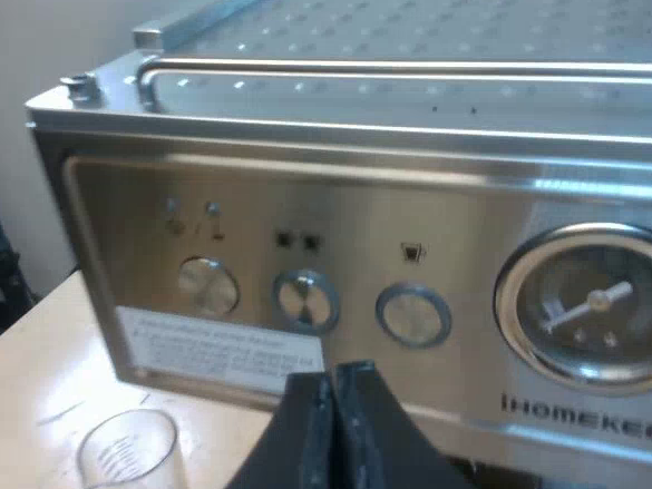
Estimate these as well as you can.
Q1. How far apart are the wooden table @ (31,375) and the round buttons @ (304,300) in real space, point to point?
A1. around 0.483 m

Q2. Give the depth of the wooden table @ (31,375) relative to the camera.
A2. around 0.590 m

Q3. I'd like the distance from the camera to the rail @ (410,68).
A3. around 0.173 m

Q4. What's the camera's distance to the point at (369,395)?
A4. around 0.102 m

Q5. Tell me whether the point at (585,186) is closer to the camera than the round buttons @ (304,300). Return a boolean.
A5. true

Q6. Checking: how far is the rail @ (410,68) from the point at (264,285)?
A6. around 0.069 m

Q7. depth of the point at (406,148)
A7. around 0.157 m

